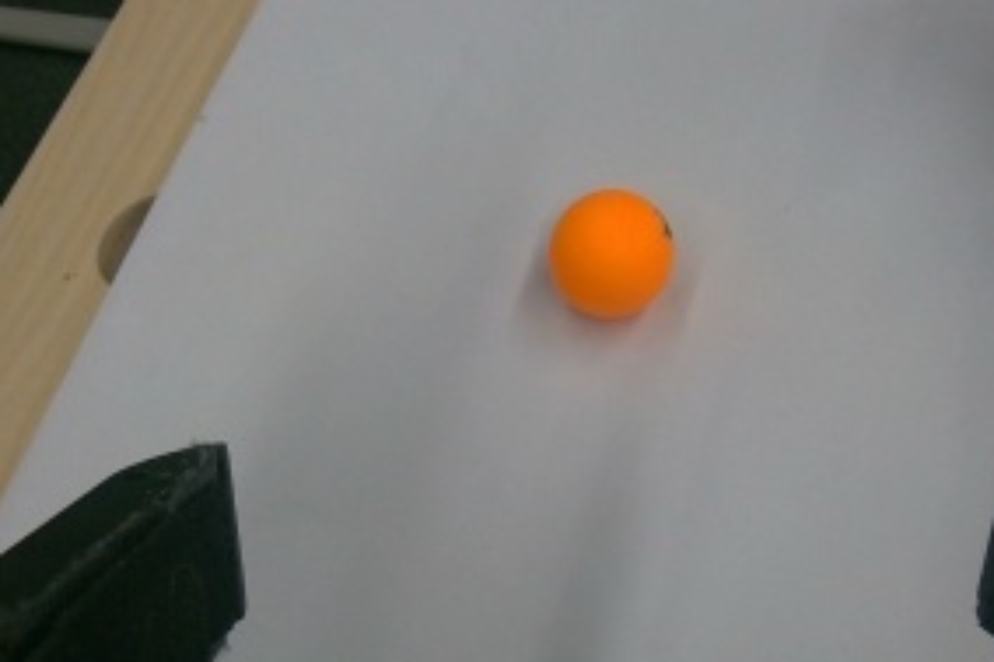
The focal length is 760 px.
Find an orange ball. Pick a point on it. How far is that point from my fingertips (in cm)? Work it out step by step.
Where the fingertips would meet: pixel (607, 470), depth ≈ 11.4 cm
Orange ball: pixel (610, 250), depth ≈ 23.3 cm
Ahead = object depth - fingertip depth = 23.3 - 11.4 = 11.9 cm
Right of the fingertips ≈ 1.1 cm
Down from the fingertips ≈ -5.9 cm
Total distance = sqrt(ahead^2 + right^2 + down^2) = sqrt(11.9^2 + 1.1^2 + (-5.9)^2) = 13.3 cm
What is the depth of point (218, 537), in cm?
8.1
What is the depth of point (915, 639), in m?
0.215
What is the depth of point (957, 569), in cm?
22.0
